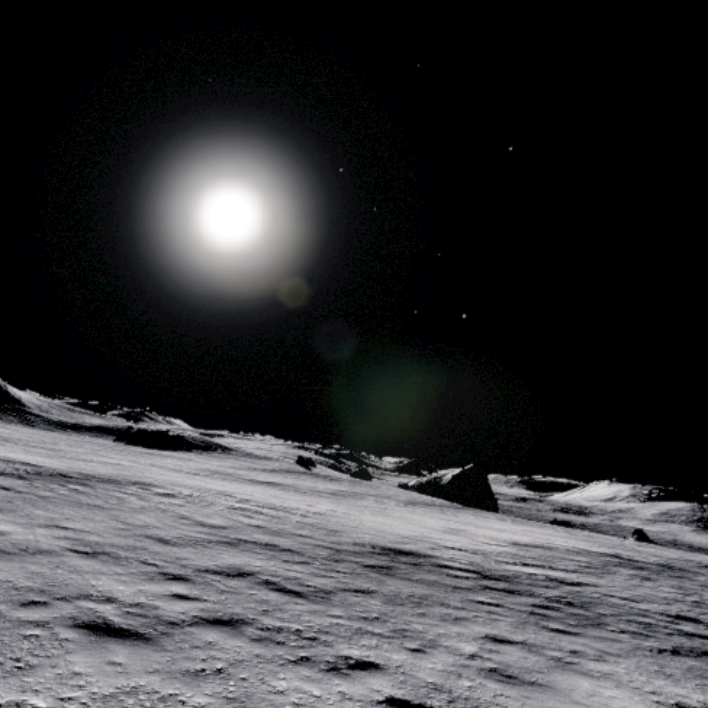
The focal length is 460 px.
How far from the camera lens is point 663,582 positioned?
2223 cm

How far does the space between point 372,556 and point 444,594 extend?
3.44 metres

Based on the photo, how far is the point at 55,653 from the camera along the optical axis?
5443 millimetres

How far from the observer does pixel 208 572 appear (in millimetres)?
9929

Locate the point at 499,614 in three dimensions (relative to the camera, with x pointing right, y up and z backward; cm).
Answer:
(318, -581, -1136)

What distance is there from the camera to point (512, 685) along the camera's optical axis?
7.40 metres

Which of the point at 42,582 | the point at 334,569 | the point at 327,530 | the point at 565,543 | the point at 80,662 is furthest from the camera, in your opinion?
the point at 565,543

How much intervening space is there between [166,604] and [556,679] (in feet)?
20.5

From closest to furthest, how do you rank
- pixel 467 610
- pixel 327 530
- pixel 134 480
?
pixel 467 610
pixel 327 530
pixel 134 480

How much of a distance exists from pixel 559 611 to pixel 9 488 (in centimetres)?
1655

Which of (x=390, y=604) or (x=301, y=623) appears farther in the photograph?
(x=390, y=604)

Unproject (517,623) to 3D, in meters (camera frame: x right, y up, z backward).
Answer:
(3.42, -5.75, -10.93)

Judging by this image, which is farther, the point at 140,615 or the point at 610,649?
the point at 610,649

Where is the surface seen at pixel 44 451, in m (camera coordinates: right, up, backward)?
(-19.51, -6.15, -27.99)

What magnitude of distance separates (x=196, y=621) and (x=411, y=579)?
7.23m

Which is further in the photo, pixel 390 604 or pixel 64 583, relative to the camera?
pixel 390 604

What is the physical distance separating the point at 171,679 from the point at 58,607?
2.55m

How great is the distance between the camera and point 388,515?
93.5 feet

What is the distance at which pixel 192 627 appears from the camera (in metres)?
6.99

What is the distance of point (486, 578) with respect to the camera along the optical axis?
50.3ft

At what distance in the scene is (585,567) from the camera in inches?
869

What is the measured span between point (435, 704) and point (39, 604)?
5.60 metres

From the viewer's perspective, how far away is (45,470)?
20.0 meters
